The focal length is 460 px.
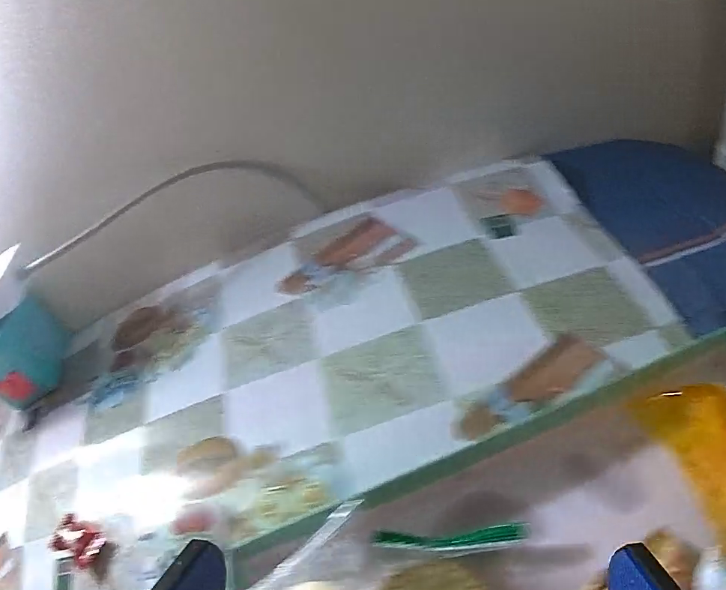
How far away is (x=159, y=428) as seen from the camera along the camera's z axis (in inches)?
11.03

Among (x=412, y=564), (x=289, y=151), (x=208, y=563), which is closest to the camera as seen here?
(x=208, y=563)

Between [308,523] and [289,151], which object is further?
[289,151]

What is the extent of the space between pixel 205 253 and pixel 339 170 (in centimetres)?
13.4

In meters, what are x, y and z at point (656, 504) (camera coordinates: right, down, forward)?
(0.137, 0.091, 0.166)

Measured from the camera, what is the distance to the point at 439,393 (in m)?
0.243

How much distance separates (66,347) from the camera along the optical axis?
388 millimetres

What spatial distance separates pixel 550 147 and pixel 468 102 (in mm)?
99

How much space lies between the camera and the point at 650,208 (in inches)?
12.59

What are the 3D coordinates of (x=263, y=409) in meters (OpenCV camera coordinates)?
(-0.061, 0.067, 0.268)

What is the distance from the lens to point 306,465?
0.760 ft

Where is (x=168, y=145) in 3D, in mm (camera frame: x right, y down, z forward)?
(-153, -125, 331)

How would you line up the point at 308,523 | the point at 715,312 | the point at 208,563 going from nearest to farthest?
the point at 208,563 → the point at 308,523 → the point at 715,312

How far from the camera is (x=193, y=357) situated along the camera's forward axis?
1.048 feet

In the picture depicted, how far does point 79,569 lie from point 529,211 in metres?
0.407

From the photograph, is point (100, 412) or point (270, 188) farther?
point (270, 188)

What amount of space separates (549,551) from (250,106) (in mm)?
351

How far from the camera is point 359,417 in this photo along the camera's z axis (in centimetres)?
24.6

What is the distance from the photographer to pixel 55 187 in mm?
316

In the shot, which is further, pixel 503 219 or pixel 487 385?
pixel 503 219

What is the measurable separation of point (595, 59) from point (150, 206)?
0.409 meters

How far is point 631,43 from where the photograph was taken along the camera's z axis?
0.344 m

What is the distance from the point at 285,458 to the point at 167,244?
23.5 centimetres
